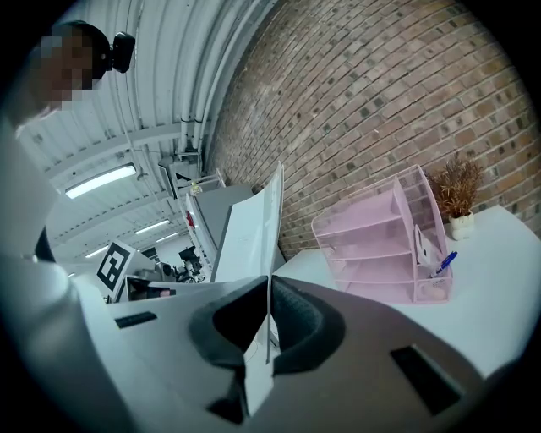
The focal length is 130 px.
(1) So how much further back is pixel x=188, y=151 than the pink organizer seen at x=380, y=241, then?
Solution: 137.1 cm
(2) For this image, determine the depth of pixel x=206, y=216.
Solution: 85.3 cm
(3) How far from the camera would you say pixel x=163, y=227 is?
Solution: 352.2 cm
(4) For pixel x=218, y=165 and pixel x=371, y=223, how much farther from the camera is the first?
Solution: 145.0 cm
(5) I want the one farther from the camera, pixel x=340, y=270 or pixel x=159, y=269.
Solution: pixel x=340, y=270
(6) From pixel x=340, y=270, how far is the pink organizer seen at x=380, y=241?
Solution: 14.9 cm
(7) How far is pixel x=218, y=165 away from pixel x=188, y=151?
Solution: 55.4 cm
